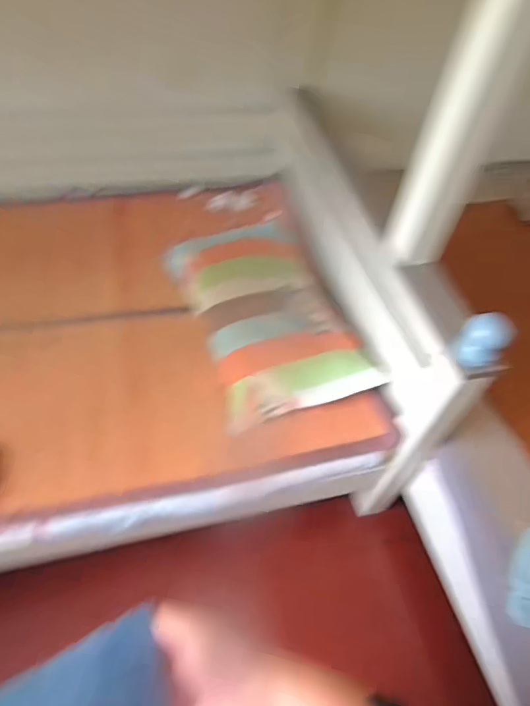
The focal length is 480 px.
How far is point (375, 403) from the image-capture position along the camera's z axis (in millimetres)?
1201

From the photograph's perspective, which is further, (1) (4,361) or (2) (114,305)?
(2) (114,305)

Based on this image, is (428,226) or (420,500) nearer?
(428,226)

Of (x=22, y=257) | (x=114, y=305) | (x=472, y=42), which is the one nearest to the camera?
(x=472, y=42)

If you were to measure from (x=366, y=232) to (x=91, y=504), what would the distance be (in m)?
0.961

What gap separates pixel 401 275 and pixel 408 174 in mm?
229

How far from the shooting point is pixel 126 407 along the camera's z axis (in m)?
1.226

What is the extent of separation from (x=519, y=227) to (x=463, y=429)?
1035 mm

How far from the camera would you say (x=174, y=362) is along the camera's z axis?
4.263ft

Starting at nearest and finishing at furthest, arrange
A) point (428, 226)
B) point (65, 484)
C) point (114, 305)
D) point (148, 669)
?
point (148, 669) → point (428, 226) → point (65, 484) → point (114, 305)

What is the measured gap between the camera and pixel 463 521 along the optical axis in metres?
1.134

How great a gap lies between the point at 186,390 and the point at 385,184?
36.91 inches

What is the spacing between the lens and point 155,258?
165.5cm

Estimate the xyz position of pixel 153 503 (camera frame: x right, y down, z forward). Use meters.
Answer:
(-0.255, 0.344, 1.097)

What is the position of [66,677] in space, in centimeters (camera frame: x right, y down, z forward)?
(-13.0, 21.3, 31.6)

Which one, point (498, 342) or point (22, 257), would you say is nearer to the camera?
point (498, 342)

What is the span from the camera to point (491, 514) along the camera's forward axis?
1.086 metres

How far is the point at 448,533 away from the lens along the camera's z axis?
118.6 centimetres

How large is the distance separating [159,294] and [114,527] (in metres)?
0.724

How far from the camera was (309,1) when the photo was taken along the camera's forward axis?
157.0 cm

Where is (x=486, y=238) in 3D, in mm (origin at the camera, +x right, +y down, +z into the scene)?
(873, -450, 1893)

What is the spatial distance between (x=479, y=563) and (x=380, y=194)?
3.704 ft

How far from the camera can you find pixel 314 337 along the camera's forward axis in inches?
52.58
